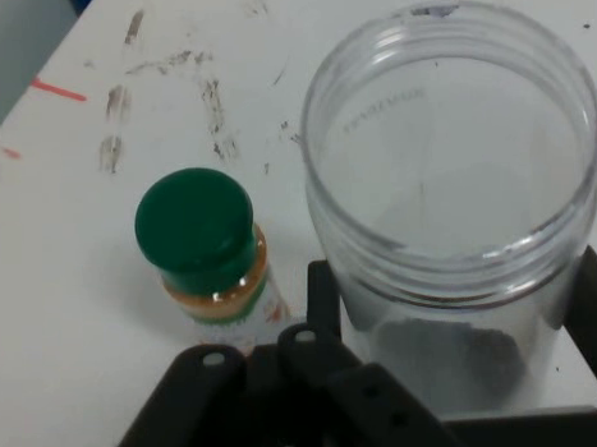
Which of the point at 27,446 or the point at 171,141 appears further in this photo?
the point at 171,141

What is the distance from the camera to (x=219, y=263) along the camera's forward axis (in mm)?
235

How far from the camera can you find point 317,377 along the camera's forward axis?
131mm

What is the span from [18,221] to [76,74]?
0.087m

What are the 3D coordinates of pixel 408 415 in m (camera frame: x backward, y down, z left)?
(-0.109, 0.027, -0.015)

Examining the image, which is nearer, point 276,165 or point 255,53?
point 276,165

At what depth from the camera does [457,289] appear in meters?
0.156

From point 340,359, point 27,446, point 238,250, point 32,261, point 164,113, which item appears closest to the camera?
point 340,359

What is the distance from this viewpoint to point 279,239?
34.7 cm

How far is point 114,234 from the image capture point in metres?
0.357

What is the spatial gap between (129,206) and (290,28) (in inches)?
5.00

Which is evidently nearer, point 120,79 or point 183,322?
point 183,322

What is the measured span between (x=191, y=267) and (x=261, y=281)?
0.037 metres

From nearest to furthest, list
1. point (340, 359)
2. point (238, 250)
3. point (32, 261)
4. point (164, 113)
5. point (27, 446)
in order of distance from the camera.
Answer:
point (340, 359), point (238, 250), point (27, 446), point (32, 261), point (164, 113)

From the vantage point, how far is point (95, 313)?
0.340 m

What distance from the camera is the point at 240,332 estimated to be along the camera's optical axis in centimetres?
28.1

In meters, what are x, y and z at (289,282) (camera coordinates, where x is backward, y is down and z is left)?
(-0.336, 0.026, 0.004)

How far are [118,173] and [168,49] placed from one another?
7.8 cm

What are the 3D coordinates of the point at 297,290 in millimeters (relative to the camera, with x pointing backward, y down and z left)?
(-334, 29, 1)

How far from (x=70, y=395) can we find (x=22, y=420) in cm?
2.1

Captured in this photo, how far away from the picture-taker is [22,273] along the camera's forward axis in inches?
13.89

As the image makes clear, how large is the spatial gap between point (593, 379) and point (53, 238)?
241 millimetres

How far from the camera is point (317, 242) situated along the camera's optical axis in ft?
1.128
